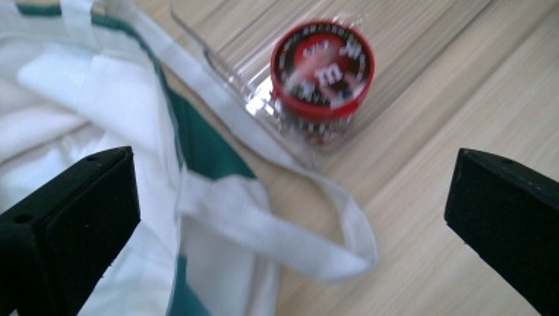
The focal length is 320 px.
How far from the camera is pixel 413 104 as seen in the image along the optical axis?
0.273m

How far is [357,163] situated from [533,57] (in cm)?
18.0

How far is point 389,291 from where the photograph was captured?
0.237 meters

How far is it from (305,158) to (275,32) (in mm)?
124

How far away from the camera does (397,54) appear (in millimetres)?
285

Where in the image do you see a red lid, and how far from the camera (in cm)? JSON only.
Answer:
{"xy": [324, 72], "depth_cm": 19.3}

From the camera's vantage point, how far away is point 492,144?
0.262 metres

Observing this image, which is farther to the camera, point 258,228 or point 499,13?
point 499,13

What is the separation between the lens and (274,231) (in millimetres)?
170

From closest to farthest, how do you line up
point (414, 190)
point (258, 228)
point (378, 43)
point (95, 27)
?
point (258, 228), point (95, 27), point (414, 190), point (378, 43)

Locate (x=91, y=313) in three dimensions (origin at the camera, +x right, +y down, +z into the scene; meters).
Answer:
(-0.133, 0.110, 0.217)

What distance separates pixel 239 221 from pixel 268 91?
149 millimetres

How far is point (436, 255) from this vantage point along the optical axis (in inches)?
9.52

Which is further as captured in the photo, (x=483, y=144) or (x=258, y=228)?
(x=483, y=144)

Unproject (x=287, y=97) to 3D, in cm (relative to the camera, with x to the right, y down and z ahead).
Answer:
(0.5, -3.7, 19.3)

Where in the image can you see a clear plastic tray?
(426, 27)

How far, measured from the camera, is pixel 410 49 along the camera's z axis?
0.286 metres

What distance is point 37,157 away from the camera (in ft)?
0.872

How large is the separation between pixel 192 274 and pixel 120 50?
0.173 m
